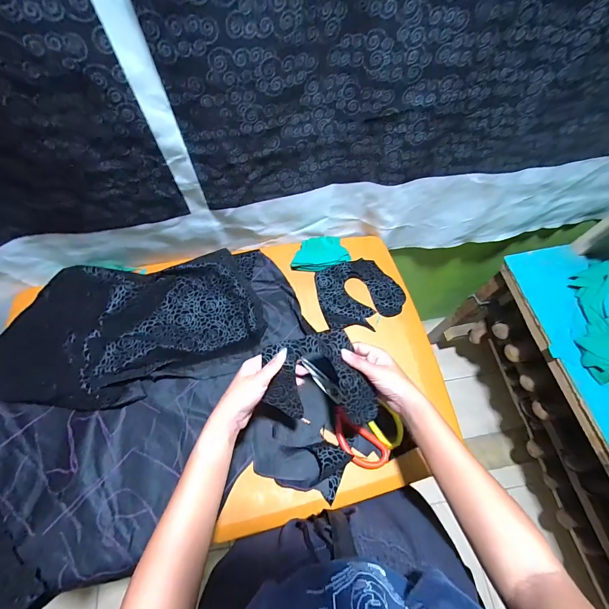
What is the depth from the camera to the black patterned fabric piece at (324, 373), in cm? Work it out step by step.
Opposite edges: (262, 400), (378, 400)
Physical size parallel to the image plane ≈ 16.1 cm
Apparent size = 378 − 262 = 116 px
Focal length ≈ 310 px
Distance from the camera = focal length × physical size ÷ apparent size = 310 × 16.1 ÷ 116 = 43.0 cm
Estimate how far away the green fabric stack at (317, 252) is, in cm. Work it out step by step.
Opposite edges: (291, 268), (347, 250)
Physical size parallel to the image plane ≈ 12.3 cm
Apparent size = √((347 − 291)² + (268 − 250)²) = 59 px
Distance from the camera = focal length × physical size ÷ apparent size = 310 × 12.3 ÷ 59 = 64.6 cm
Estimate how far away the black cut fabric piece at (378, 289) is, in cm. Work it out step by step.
Opposite edges: (316, 293), (405, 293)
Physical size parallel to the image plane ≈ 17.7 cm
Apparent size = 405 − 316 = 89 px
Distance from the camera = focal length × physical size ÷ apparent size = 310 × 17.7 ÷ 89 = 61.7 cm
